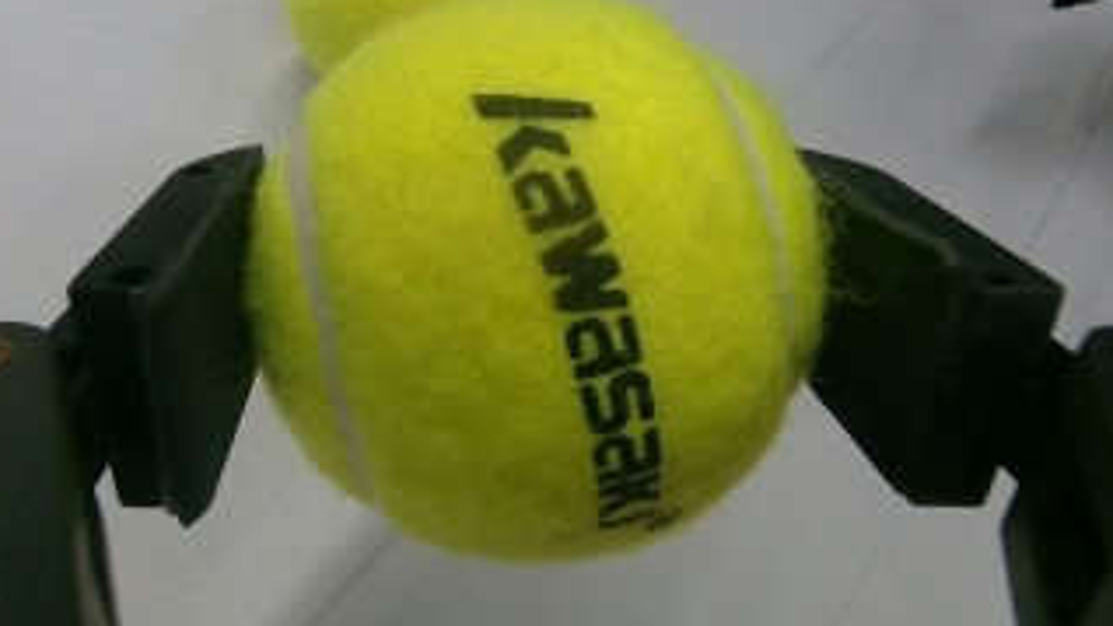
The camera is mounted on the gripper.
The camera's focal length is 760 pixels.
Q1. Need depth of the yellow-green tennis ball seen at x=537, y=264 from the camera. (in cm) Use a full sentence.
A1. Relative to the camera, the yellow-green tennis ball seen at x=537, y=264 sits at a depth of 7.6 cm.

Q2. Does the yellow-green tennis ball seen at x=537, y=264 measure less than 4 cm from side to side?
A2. no

